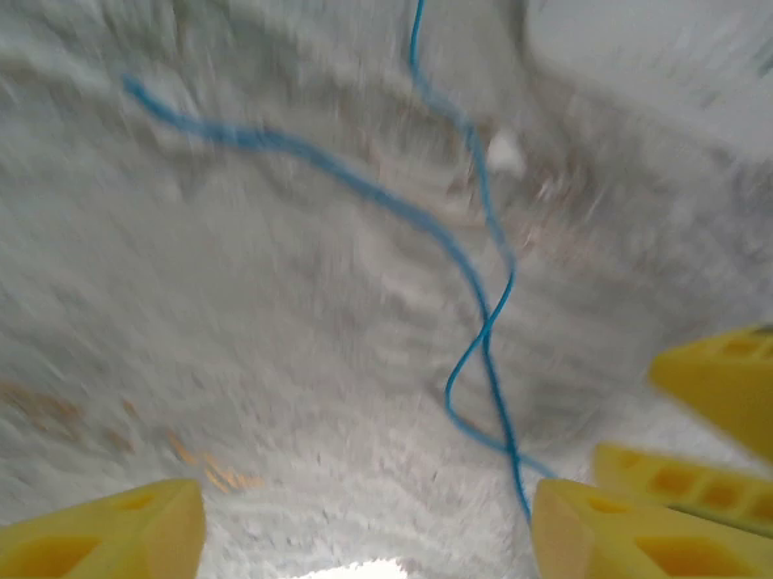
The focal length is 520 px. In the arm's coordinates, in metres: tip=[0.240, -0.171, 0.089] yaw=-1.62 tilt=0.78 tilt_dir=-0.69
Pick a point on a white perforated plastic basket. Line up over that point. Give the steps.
White perforated plastic basket: at (684, 59)
Where the gripper would land: (246, 462)
Gap right in the picture ≈ 0.141 m
Gap up in the picture ≈ 0.143 m
Picture right, in the arm's axes = (cos(yaw), sin(yaw)) = (cos(-1.62), sin(-1.62)) = (-0.049, -0.999)
Picture up, in the arm's axes = (-sin(yaw), cos(yaw)) = (0.999, -0.049)
Move = gap right × picture right + gap up × picture up = 0.141 × (-0.049, -0.999) + 0.143 × (0.999, -0.049) = (0.136, -0.148) m
Goal = tip + move = (0.240, -0.171) + (0.136, -0.148) = (0.376, -0.319) m
Distance to move = √(0.136² + (-0.148)²) = 0.201 m
Lined up before the move (within 0.02 m)? 0.201 ≥ 0.02, so no
